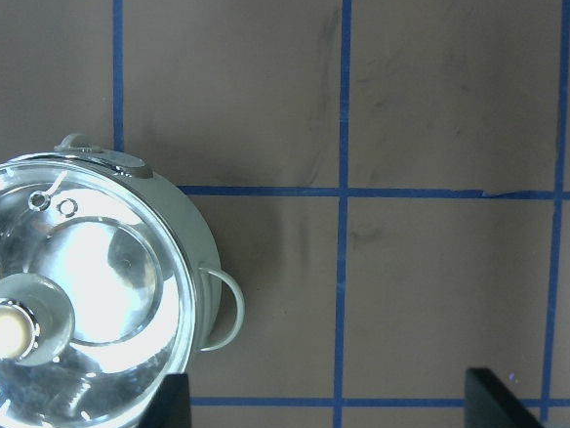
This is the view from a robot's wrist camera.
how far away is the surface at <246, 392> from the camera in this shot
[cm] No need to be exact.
51 cm.
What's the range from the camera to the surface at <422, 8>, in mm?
475 mm.
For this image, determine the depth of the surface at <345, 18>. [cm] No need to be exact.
48 cm.
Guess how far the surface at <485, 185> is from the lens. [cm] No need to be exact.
49 cm.
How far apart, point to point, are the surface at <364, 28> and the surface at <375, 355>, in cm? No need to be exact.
36 cm.
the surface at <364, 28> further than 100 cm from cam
No.
